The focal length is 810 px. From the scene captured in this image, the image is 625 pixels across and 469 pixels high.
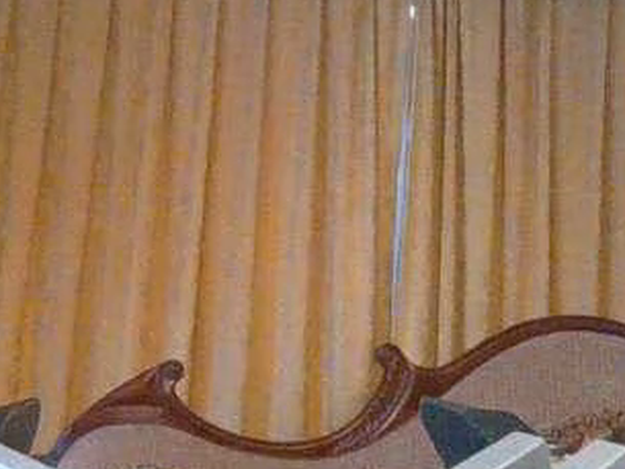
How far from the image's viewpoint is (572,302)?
2.715m

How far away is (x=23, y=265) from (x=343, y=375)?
106.9cm

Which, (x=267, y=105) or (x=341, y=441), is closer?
(x=341, y=441)

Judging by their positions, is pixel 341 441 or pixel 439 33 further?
pixel 439 33

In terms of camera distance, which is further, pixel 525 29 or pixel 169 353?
pixel 525 29

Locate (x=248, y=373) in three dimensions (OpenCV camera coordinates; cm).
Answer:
(-20.7, 44.2, 256.0)

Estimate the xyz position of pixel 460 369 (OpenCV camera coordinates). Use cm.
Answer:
(36.6, 34.5, 213.1)

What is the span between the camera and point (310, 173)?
2641mm

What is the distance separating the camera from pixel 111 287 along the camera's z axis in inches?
98.15

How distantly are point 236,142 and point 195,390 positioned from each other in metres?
0.802

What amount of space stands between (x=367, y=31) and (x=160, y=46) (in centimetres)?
68.7

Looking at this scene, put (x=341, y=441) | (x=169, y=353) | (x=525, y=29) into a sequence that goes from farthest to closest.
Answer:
(x=525, y=29) > (x=169, y=353) > (x=341, y=441)

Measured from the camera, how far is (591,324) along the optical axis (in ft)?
7.228

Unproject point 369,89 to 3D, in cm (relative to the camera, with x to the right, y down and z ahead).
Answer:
(17.9, -47.7, 269.6)

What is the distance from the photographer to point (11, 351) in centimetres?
243.2

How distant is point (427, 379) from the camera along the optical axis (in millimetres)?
2124

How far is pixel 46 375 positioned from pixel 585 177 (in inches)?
74.14

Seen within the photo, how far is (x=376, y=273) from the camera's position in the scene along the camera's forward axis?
2.626 m

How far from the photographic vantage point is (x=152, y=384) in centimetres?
198.2

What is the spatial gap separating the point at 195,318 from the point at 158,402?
586 mm

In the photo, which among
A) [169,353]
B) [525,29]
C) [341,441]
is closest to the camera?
[341,441]

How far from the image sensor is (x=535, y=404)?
2.068 meters

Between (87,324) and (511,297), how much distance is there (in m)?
1.380
